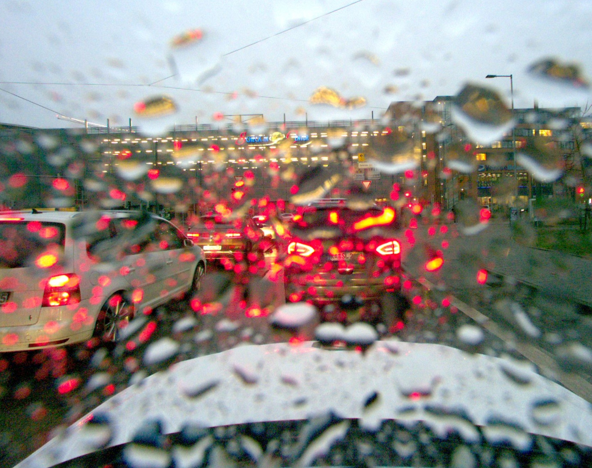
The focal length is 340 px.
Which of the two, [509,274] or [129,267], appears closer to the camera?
[129,267]

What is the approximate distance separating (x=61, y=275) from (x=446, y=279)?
6926mm

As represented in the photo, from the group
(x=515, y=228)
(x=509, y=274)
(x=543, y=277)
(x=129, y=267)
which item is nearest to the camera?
(x=129, y=267)

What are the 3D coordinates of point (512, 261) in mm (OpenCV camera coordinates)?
(5746, 716, 8473)

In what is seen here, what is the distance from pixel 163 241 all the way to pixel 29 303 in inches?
81.7

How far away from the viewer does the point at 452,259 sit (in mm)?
9710

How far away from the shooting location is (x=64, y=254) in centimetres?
381

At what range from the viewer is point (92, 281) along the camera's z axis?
13.2ft

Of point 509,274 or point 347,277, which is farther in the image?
point 509,274

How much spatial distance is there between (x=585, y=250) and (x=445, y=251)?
3935 mm

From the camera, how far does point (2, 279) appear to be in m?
3.73

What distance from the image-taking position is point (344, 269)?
15.7 ft

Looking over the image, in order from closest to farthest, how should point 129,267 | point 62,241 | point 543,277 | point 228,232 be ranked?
point 62,241 → point 129,267 → point 543,277 → point 228,232

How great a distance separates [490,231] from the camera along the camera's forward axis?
672 inches

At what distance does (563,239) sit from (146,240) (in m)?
14.6

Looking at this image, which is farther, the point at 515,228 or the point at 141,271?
the point at 515,228

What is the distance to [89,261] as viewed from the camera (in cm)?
397

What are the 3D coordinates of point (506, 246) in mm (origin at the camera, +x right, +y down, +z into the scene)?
(7445, 422, 11232)

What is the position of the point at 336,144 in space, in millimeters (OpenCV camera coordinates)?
(3294, -7055, 26442)

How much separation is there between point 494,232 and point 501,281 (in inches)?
423

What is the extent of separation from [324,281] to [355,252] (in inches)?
23.8

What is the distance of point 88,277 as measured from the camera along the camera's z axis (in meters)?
3.96

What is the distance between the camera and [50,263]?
3.79m
